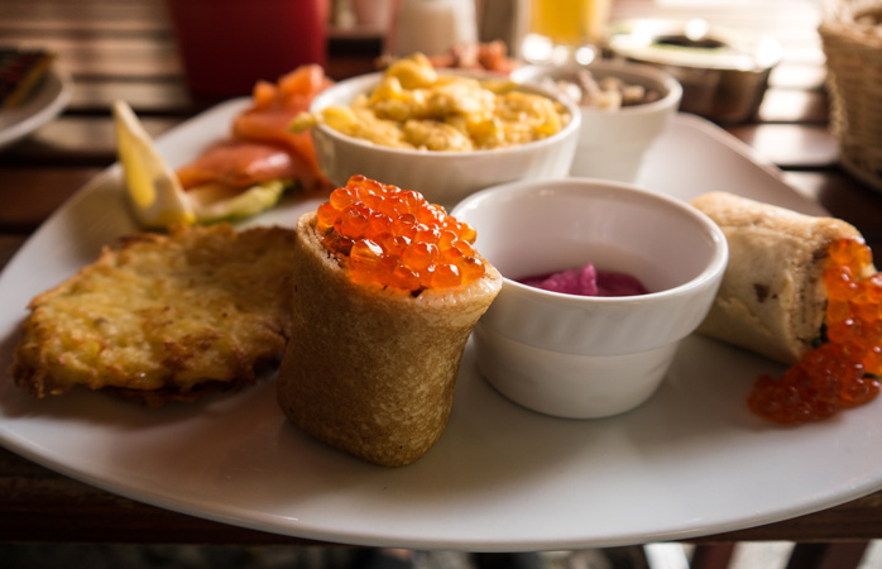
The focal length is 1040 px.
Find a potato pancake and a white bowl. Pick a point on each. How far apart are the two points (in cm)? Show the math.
Potato pancake: at (164, 315), depth ≈ 32.6 cm
White bowl: at (436, 165), depth ≈ 35.7 cm
Difference in the image plane ≈ 9.9 cm
Depth difference = 35.7 - 32.6 = 3.1 cm
Total distance = √(difference in the image plane² + depth difference²) = √(9.9² + 3.1²) = 10.4 cm
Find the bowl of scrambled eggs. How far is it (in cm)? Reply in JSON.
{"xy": [441, 130], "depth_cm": 36.9}
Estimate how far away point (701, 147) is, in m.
0.489
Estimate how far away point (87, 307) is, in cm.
32.8
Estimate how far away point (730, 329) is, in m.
0.342
